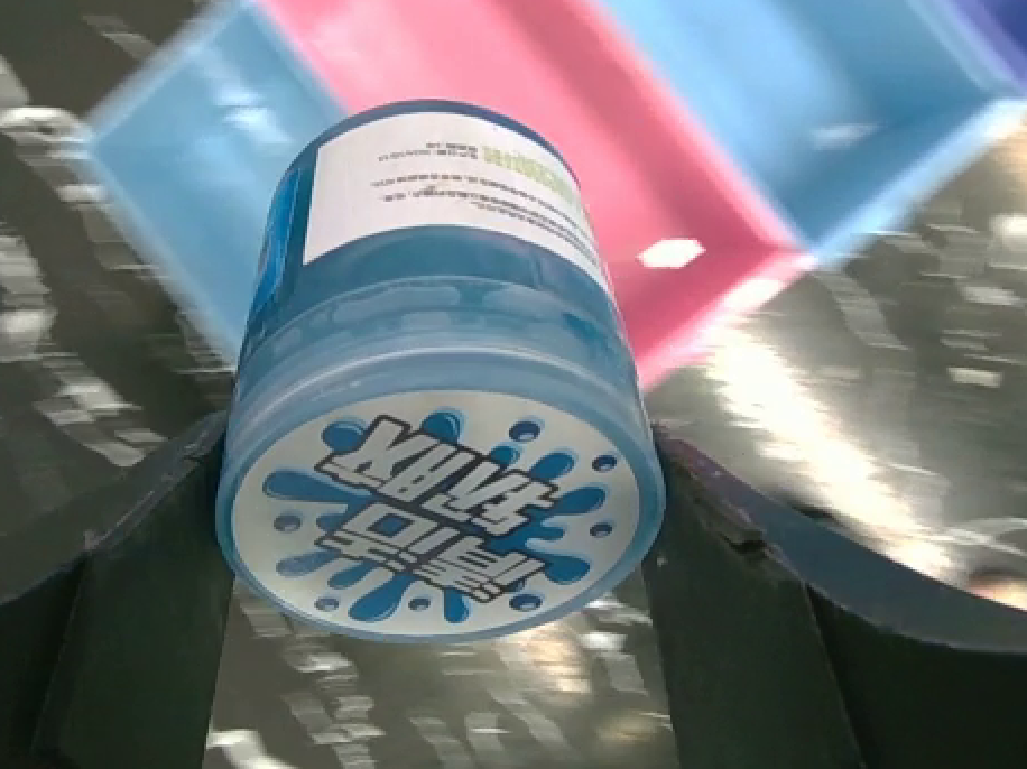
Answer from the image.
Query: Width across the round blue tub seen at (438,366), please. Use centimetres.
Result: 5.5 cm.
Query: Is the pink bin seen at (512,30) farther from the camera than the round blue tub seen at (438,366), or is it the other way around?
Result: The pink bin.
Query: Give an estimate of the overall length of the round blue tub seen at (438,366). Use centimetres.
Result: 8.6 cm.
Query: Tell me the distance from the viewpoint to the light-blue bin seen at (189,155). Use centimetres.
Result: 31.7 cm.
